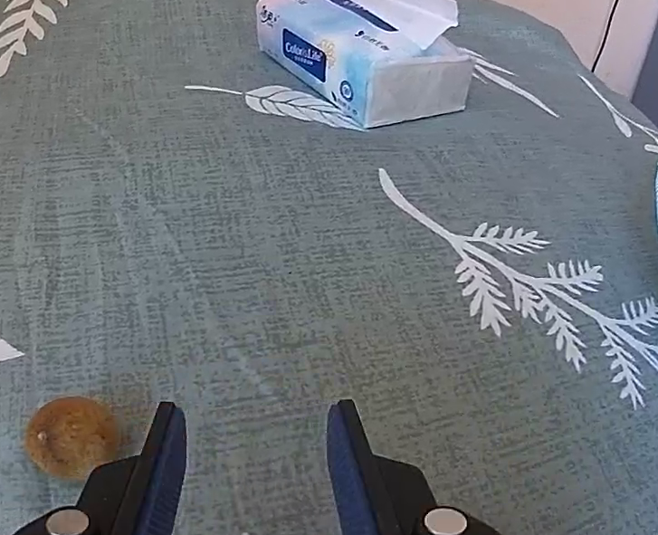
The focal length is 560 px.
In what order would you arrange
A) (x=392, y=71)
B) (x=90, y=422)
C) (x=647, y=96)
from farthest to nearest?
(x=647, y=96) > (x=392, y=71) > (x=90, y=422)

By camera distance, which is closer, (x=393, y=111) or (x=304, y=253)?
(x=304, y=253)

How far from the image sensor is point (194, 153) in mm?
269

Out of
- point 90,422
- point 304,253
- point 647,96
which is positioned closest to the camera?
point 90,422

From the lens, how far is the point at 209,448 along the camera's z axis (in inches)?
6.56

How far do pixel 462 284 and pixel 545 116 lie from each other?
217 mm

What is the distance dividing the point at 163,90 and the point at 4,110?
9.6cm

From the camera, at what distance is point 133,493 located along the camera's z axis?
0.255 feet

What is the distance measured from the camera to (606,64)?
4.450 feet

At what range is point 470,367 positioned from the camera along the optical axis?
21.0 centimetres

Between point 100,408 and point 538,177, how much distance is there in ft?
0.909

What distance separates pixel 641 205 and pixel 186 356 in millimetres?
303

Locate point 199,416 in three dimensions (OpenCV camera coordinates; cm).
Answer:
(-4.2, 4.9, 17.4)

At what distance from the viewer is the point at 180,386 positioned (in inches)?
7.11

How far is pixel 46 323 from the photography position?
0.609ft

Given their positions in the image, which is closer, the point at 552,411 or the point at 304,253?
the point at 552,411

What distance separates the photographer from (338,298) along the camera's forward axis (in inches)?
8.78

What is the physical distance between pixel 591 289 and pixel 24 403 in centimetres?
25.5

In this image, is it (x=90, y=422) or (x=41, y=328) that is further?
(x=41, y=328)

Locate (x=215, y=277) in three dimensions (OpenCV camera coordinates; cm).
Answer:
(-4.5, 0.4, 21.8)

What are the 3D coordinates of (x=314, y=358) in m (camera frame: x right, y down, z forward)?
(-0.005, 0.033, 0.200)

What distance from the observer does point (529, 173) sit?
32.2 cm

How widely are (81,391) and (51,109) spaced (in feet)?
0.619
